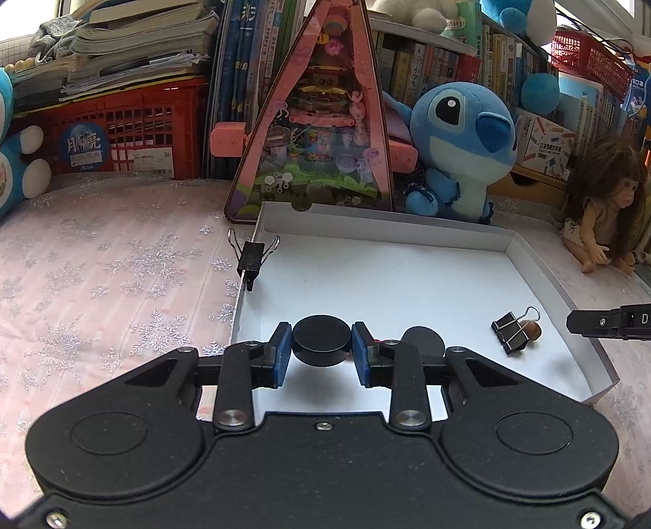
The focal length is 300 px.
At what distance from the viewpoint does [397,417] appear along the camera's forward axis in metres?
0.061

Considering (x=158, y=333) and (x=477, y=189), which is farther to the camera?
(x=477, y=189)

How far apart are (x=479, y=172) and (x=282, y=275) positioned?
0.237 meters

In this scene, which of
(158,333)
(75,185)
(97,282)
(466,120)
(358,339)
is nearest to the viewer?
(358,339)

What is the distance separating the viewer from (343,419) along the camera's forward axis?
0.060 meters

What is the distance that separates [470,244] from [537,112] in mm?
297

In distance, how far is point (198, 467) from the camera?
0.044 m

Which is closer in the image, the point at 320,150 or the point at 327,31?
the point at 327,31

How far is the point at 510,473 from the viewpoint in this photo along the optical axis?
3.7 centimetres

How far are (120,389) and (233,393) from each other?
3.1 centimetres

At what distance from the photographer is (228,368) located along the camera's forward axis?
0.083m

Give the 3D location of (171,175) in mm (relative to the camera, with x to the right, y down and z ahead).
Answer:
(-200, -105, 353)

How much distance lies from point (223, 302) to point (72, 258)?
0.167 meters

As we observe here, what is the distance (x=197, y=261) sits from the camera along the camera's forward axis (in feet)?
0.798

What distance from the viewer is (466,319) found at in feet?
0.768

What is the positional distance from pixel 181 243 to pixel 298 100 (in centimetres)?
17.3

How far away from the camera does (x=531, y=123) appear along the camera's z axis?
0.368 metres

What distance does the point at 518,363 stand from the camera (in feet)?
0.653

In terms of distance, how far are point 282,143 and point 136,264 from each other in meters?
0.178

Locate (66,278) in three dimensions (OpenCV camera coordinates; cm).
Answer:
(-22.7, 1.9, 19.5)

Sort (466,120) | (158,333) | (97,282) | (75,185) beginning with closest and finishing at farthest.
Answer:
(158,333) → (97,282) → (466,120) → (75,185)

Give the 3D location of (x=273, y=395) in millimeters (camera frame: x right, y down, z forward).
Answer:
(-29, 80, 161)

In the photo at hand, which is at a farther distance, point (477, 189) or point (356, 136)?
point (477, 189)
